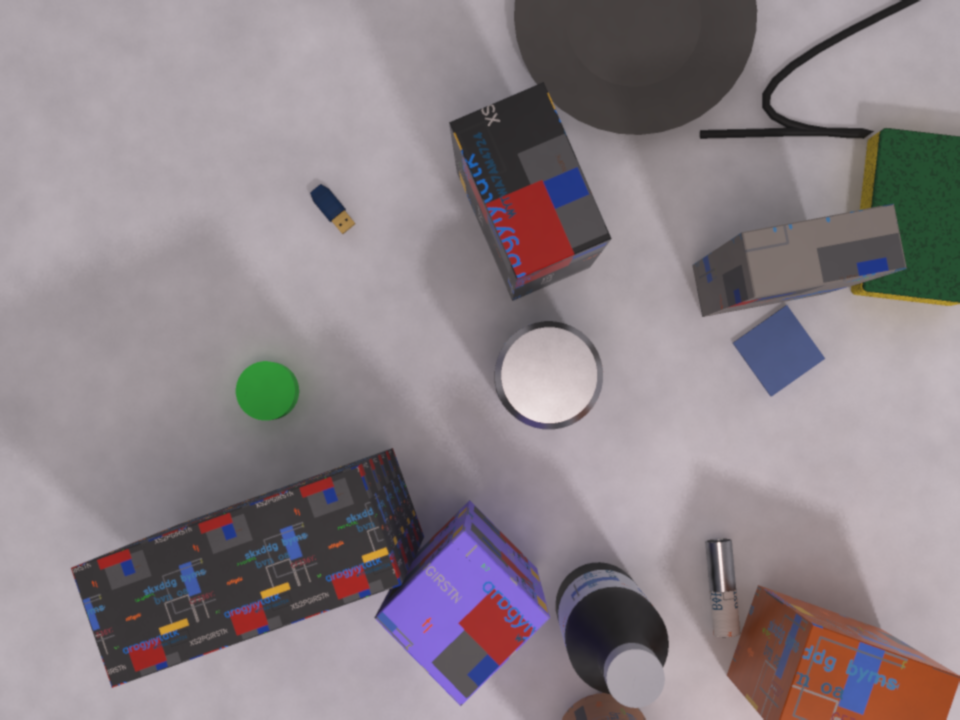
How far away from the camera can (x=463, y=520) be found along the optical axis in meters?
0.758

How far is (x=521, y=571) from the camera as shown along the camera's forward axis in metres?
0.772

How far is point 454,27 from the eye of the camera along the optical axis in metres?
0.901

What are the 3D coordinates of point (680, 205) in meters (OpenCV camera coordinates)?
(0.141, -0.108, 0.896)

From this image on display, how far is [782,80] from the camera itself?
0.894 meters

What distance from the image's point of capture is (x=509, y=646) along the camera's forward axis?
68.9cm

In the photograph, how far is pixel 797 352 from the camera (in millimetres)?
887

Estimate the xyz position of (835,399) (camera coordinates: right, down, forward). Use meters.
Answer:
(0.248, 0.028, 0.891)

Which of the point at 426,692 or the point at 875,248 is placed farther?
the point at 426,692

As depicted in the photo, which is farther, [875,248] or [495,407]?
[495,407]

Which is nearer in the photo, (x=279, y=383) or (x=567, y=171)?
(x=567, y=171)

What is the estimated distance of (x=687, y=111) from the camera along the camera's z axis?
88.3 cm

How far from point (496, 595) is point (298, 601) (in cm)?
10.7

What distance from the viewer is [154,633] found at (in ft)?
2.173

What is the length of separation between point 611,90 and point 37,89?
0.405 meters

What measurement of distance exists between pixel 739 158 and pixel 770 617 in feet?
1.038

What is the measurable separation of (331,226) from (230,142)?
93 mm

